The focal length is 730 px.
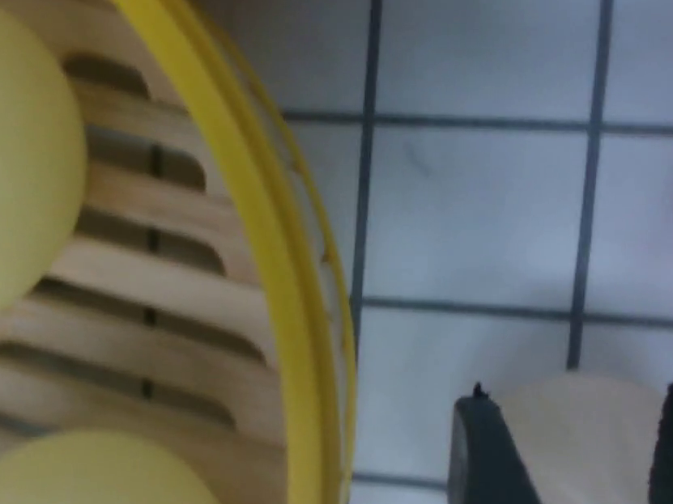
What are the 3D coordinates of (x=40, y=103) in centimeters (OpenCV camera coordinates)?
(-4.8, -2.4, 11.8)

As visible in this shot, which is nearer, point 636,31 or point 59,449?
point 59,449

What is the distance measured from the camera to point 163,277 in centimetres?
13.7

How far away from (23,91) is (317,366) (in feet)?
0.213

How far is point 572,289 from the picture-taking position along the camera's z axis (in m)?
0.166

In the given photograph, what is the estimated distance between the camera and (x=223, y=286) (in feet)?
0.448

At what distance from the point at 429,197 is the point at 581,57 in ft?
0.142

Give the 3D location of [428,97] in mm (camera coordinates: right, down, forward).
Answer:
(21, -35, 168)

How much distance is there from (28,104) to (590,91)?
11.4 centimetres

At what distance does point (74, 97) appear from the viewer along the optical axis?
12.8cm

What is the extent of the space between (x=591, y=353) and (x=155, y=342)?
9.5 cm

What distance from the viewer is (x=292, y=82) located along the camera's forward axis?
0.170 metres

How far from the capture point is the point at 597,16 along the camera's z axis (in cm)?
16.2

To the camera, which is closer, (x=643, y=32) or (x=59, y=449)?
(x=59, y=449)

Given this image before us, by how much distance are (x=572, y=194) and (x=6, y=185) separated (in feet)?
0.379

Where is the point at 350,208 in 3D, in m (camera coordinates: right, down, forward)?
(0.003, -0.010, 0.171)

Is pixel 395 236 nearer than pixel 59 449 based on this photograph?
No

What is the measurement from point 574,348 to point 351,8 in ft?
0.298

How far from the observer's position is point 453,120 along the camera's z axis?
166 mm

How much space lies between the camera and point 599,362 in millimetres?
166

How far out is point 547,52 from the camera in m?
0.164
